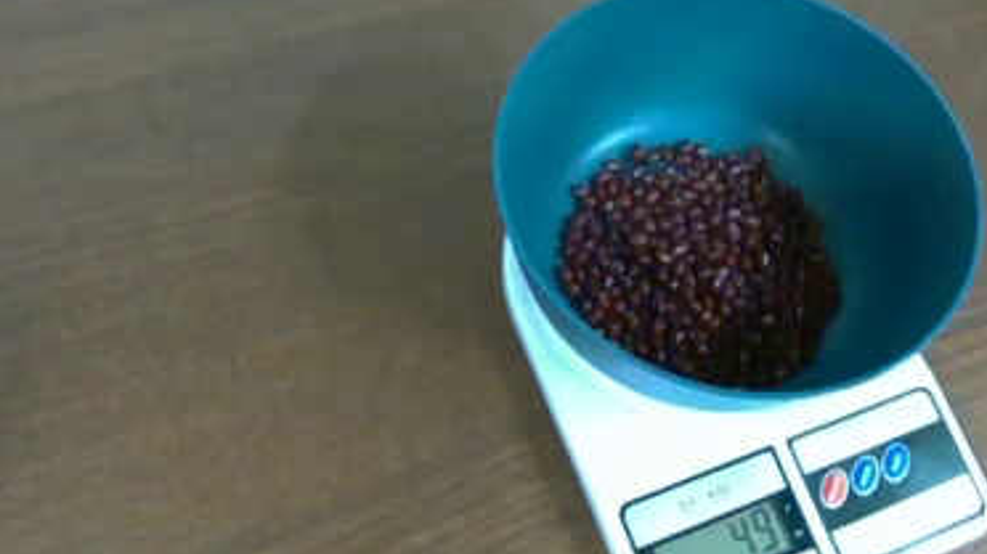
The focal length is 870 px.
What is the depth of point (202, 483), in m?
0.34
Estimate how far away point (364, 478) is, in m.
0.34
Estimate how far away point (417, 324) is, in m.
0.37
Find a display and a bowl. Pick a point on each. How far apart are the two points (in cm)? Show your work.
Display: pixel (741, 539), depth ≈ 32.6 cm
Bowl: pixel (723, 62), depth ≈ 35.2 cm
Gap across the image ≈ 18.9 cm
Depth gap = 35.2 - 32.6 = 2.6 cm
Total distance = √(gap across the image² + depth gap²) = √(18.9² + 2.6²) = 19.1 cm
